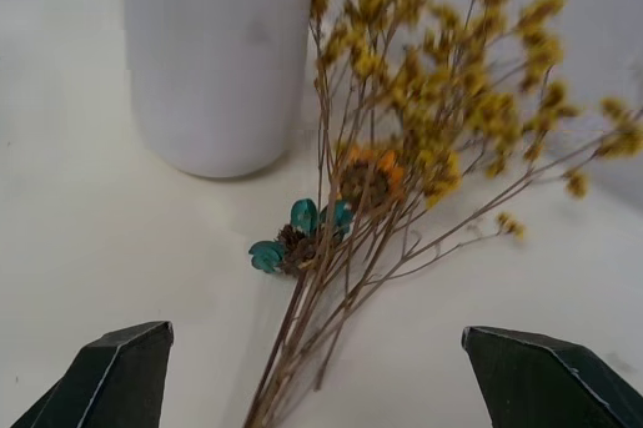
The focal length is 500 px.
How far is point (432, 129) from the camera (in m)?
0.23
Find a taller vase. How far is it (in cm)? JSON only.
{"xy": [215, 55], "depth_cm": 18.6}
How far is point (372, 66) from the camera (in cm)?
22.1
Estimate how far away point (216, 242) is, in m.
0.24
